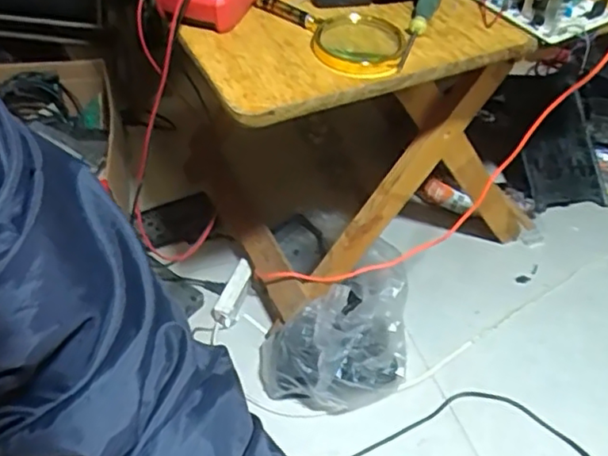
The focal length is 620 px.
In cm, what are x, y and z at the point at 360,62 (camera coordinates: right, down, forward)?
(5.3, -15.5, 57.7)

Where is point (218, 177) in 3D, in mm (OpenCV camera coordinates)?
(-161, -96, 1168)

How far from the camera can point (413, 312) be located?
1048 mm

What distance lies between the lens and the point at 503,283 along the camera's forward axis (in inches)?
43.00

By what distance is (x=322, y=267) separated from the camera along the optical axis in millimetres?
925

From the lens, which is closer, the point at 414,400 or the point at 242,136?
the point at 414,400

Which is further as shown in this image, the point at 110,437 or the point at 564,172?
the point at 564,172

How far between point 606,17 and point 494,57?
136mm

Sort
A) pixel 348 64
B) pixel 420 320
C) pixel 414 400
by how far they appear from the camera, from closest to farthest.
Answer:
1. pixel 348 64
2. pixel 414 400
3. pixel 420 320

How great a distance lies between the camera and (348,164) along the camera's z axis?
125.2 cm

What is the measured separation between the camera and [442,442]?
0.90 meters

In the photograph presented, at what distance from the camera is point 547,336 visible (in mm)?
1016

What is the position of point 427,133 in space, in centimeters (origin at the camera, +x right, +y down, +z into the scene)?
(16.2, -12.4, 80.6)

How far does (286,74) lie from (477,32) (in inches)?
8.40

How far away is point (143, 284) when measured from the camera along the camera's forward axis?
28.4 cm

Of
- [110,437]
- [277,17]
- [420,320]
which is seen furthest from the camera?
[420,320]

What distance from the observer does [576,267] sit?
1.11 m

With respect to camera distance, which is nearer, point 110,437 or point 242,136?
point 110,437

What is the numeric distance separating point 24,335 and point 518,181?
1062 mm

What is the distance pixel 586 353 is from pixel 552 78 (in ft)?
1.82

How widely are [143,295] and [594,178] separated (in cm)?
114.3

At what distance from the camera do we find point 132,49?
1222 millimetres

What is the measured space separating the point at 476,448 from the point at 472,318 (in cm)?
22.7
